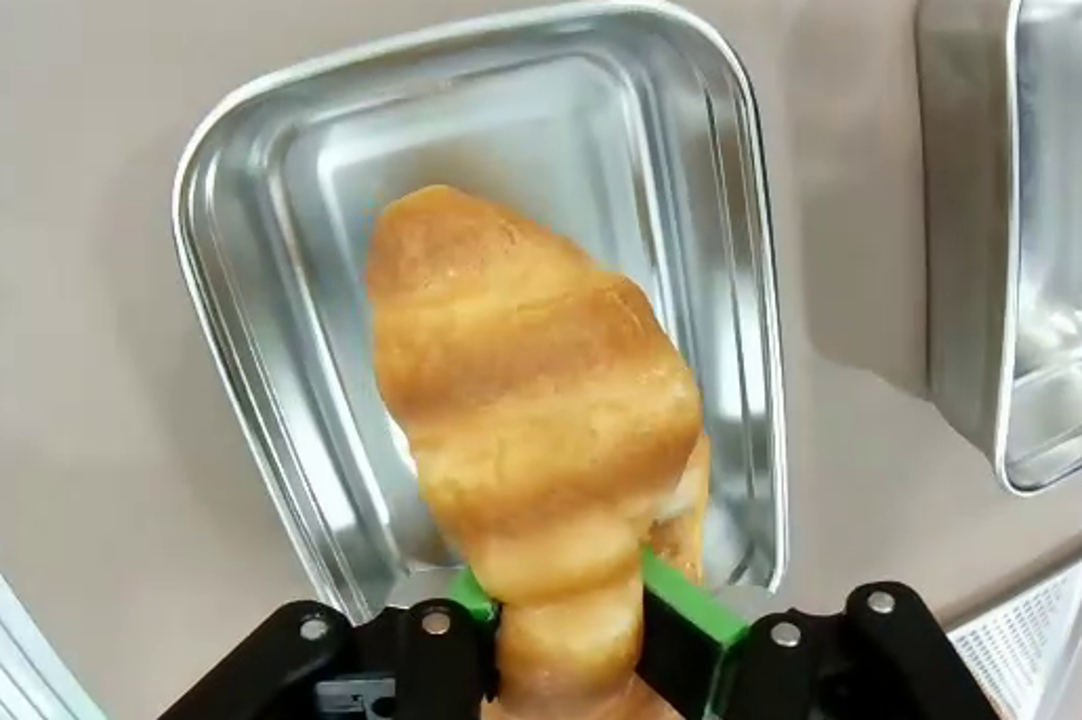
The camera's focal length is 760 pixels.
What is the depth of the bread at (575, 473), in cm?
11.9
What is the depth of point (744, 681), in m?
0.089
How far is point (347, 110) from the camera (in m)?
0.191
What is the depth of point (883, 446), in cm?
27.6
